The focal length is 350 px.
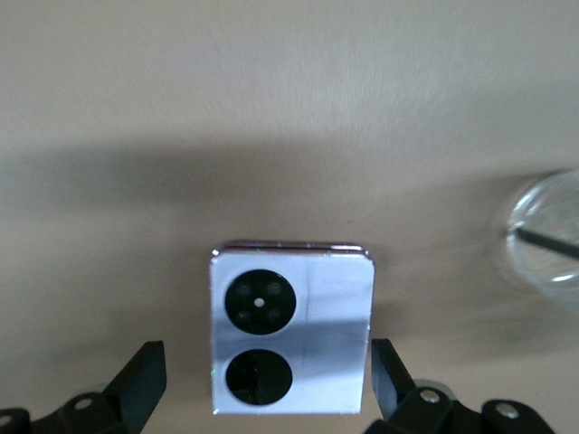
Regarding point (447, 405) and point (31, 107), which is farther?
point (31, 107)

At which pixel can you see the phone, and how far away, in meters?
[291,329], 0.157 meters

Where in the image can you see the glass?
(546, 239)

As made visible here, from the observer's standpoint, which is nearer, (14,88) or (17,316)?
(14,88)

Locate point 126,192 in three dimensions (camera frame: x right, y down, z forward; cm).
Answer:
(-7.5, -1.2, 15.7)

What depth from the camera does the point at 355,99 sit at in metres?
0.15

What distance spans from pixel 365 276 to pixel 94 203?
126mm

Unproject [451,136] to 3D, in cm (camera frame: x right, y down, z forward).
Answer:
(7.3, -3.7, 15.8)

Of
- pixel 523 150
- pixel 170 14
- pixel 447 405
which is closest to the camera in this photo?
pixel 447 405

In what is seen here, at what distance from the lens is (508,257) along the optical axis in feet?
0.57

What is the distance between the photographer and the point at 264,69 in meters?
0.15

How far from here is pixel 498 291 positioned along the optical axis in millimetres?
178

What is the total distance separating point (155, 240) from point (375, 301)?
0.366 ft

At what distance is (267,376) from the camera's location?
6.38 inches

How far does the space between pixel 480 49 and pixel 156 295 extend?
0.18m

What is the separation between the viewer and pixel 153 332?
17.4cm

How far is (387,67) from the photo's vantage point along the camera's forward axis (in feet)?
0.49

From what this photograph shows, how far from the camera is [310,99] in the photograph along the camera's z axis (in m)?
0.15

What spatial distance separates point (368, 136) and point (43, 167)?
14.4 centimetres
